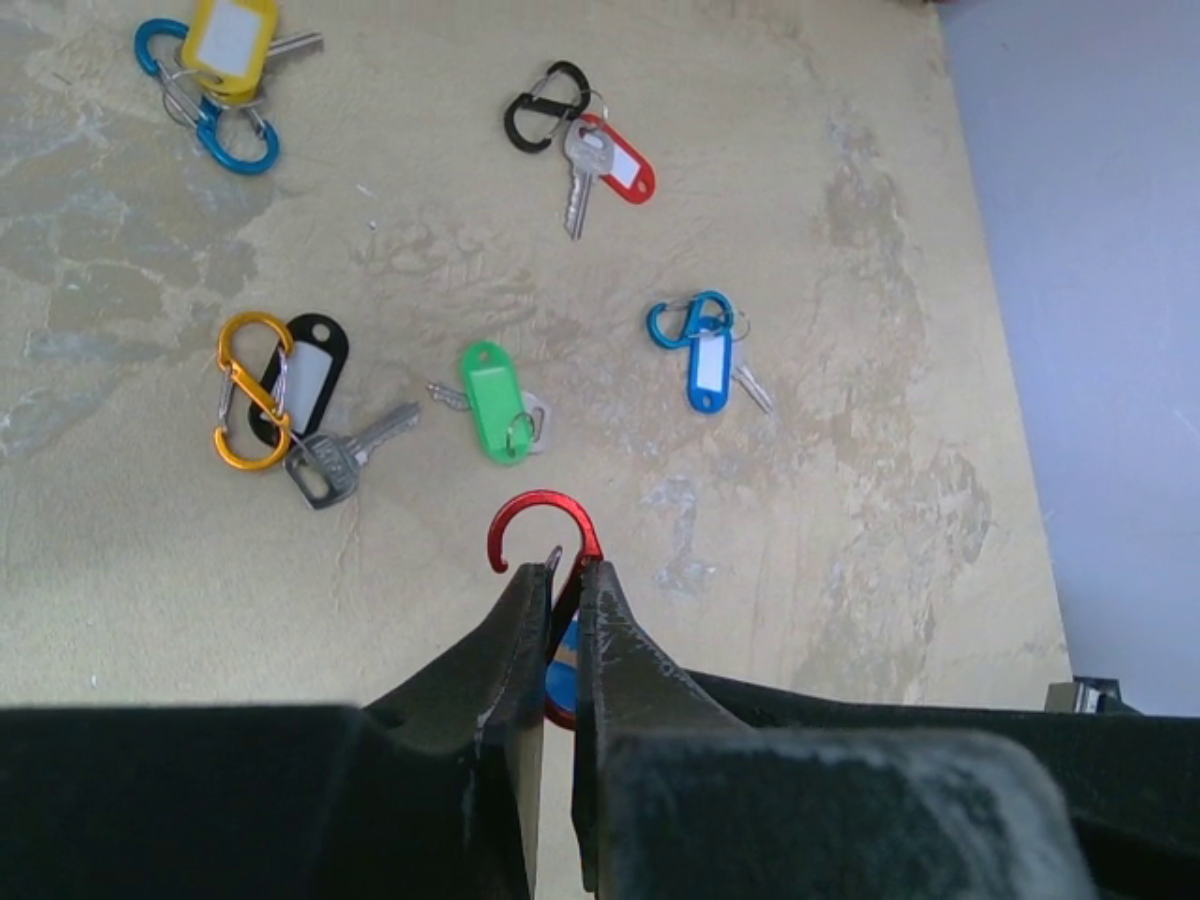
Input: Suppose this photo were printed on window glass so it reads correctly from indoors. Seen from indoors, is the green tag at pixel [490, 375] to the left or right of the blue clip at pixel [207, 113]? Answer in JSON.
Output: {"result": "right"}
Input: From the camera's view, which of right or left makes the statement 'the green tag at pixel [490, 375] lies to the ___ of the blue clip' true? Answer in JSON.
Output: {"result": "right"}
